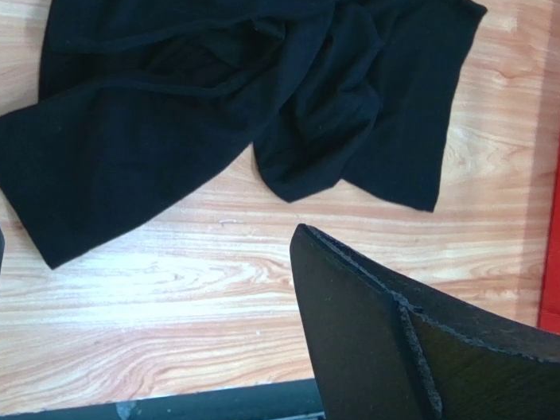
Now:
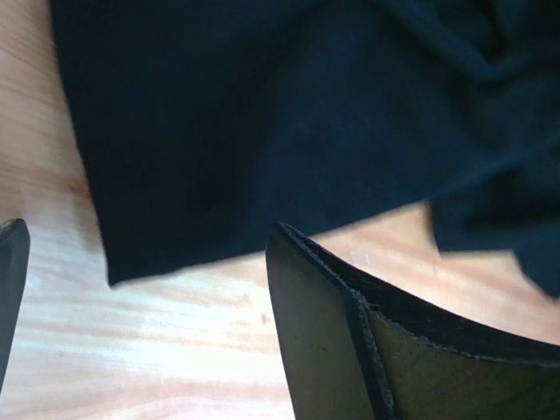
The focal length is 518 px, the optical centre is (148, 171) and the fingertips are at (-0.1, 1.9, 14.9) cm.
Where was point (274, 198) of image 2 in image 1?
[120, 195]
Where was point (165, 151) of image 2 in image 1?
[53, 191]
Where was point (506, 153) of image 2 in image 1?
[250, 129]
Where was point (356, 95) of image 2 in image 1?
[146, 130]
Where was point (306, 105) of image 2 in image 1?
[115, 145]
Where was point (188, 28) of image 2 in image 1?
[38, 131]
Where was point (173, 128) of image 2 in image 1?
[53, 179]
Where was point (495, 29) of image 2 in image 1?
[228, 65]
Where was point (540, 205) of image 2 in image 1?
[321, 147]
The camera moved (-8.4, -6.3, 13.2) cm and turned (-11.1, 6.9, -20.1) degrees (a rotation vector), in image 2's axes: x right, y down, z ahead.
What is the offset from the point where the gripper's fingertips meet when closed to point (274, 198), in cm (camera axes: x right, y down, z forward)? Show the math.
Same point in image 1: (120, 195)
Lens distortion: small
With the camera's turn undone = (120, 195) rotated by (11.1, -6.9, 20.1) degrees = (68, 73)
Disparity in x = 68 - 274 = -206 px
Pixels from centre = 68 - 148 = -80 px
Depth = (focal length * move right - pixels from centre * move ahead) / disparity = (518 * (-8.4) - (-80) * 13.2) / (-206) = (-4351.2 - (-1056)) / (-206) = -3295.2 / (-206) = 16.0 cm
Right of the camera = (x - centre x) * depth / focal length = (274 - 148) * 16.0 / 518 = 3.9 cm
Down from the camera = (y - centre y) * depth / focal length = (198 - 171) * 16.0 / 518 = 0.8 cm
Offset = (right, down, depth) - fingertips = (3.9, 0.8, 16.0) - (-0.1, 1.9, 14.9) = (4.0, -1.1, 1.1) cm
Between the fingers? no
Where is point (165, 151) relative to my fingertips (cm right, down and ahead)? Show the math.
Same point in image 1: (53, 191)
Lens distortion: small
With the camera's turn undone = (53, 191) rotated by (11.1, -6.9, 20.1) degrees = (2, 44)
Disparity in x = 2 - 165 = -163 px
Pixels from centre = 2 - 148 = -146 px
Depth = (focal length * move right - pixels from centre * move ahead) / disparity = (518 * (-8.4) - (-146) * 13.2) / (-163) = (-4351.2 - (-1927.2)) / (-163) = -2424 / (-163) = 14.9 cm
Right of the camera = (x - centre x) * depth / focal length = (165 - 148) * 14.9 / 518 = 0.5 cm
Down from the camera = (y - centre y) * depth / focal length = (151 - 171) * 14.9 / 518 = -0.6 cm
Offset = (right, down, depth) - fingertips = (0.5, -0.6, 14.9) - (-0.1, 1.9, 14.9) = (0.6, -2.5, 0.0) cm
Between the fingers? no
